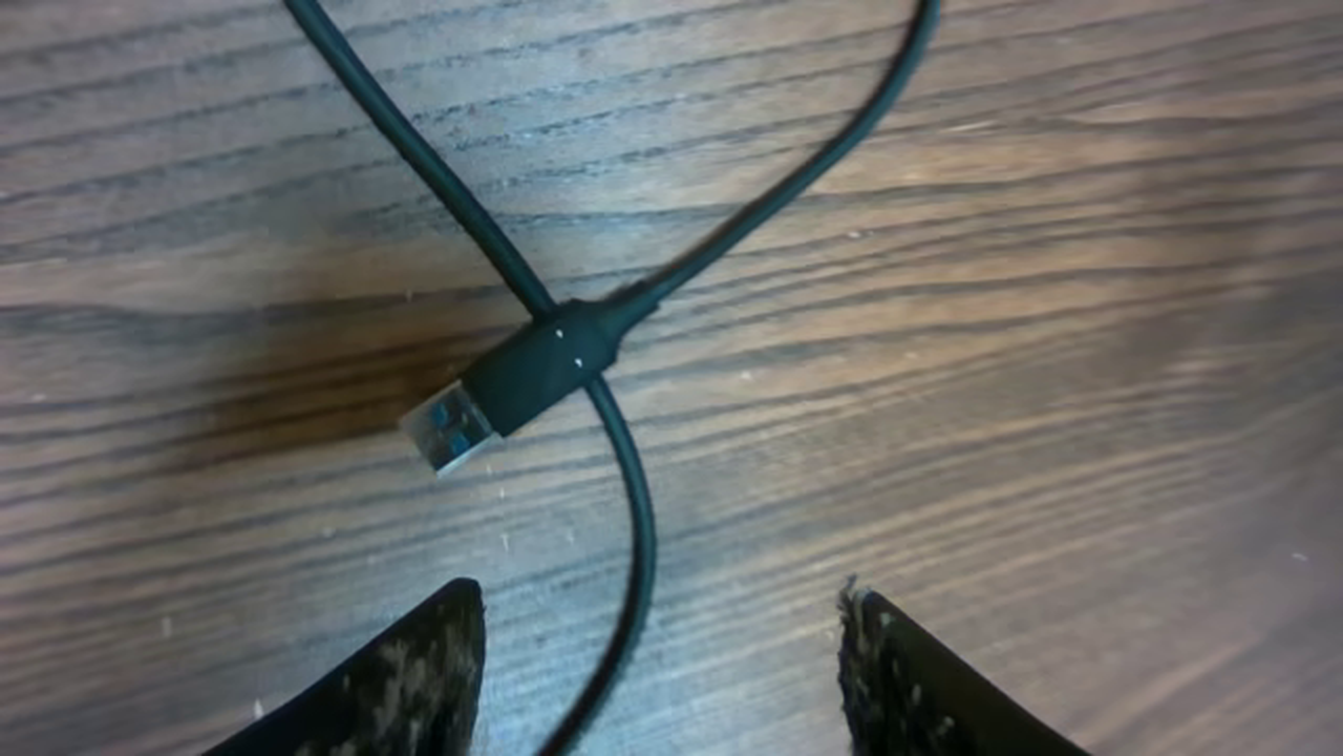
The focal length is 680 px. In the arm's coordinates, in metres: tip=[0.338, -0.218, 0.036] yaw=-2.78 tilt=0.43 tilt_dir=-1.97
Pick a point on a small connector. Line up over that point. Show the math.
Small connector: pixel (445, 423)
Spot straight below the gripper: (600, 512)
Gap right in the picture ≈ -0.029 m
Gap up in the picture ≈ 0.023 m
Picture right, in the arm's axes = (cos(yaw), sin(yaw)) = (cos(-2.78), sin(-2.78)) = (-0.935, -0.354)
Picture up, in the arm's axes = (-sin(yaw), cos(yaw)) = (0.354, -0.935)
Move = gap right * picture right + gap up * picture up = -0.029 * (-0.935, -0.354) + 0.023 * (0.354, -0.935) = (0.035, -0.011) m
Target = tip + move = (0.338, -0.218) + (0.035, -0.011) = (0.373, -0.229) m
Distance to move = sqrt(0.035^2 + (-0.011)^2) = 0.037 m
Lined up before moving (within 0.02 m)? 0.037 >= 0.02, so no
